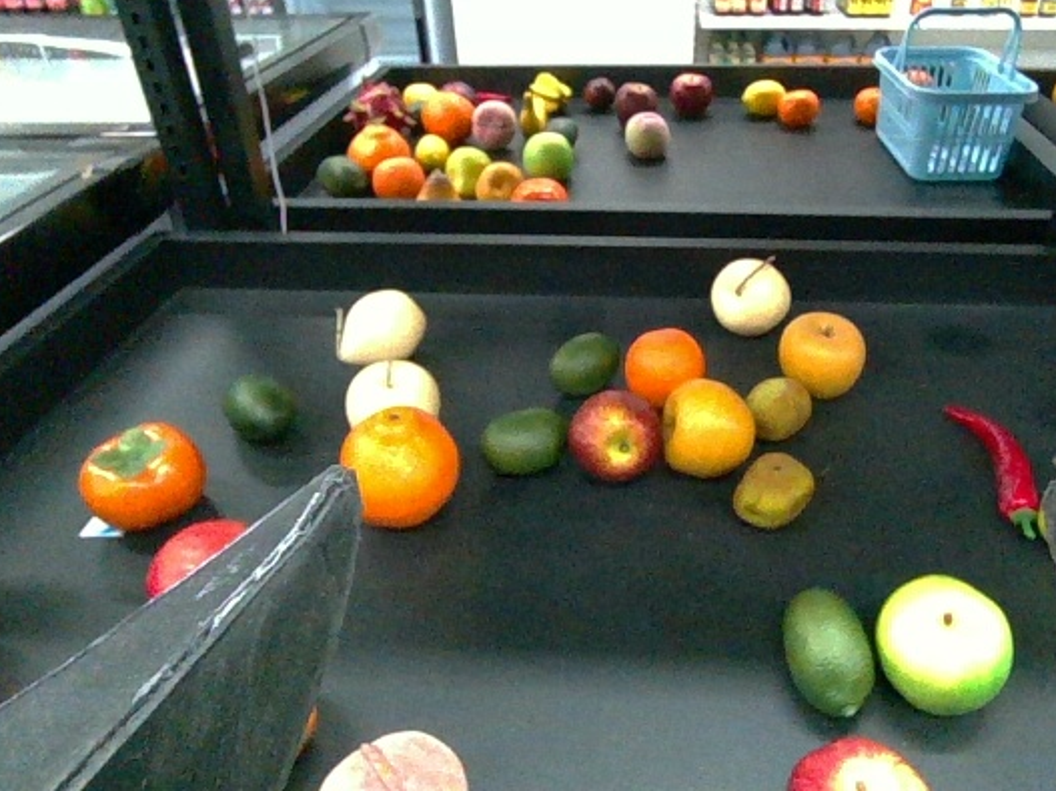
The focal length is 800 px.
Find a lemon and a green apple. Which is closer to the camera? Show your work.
Lemon: at (762, 95), depth ≈ 161.7 cm
Green apple: at (944, 641), depth ≈ 50.5 cm
Comparison: 50.5 < 161.7
Closer to the camera: green apple
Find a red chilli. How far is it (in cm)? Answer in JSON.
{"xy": [1016, 485], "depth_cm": 67.5}
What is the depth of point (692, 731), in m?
0.52
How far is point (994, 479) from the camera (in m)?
0.71
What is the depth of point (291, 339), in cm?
91.3
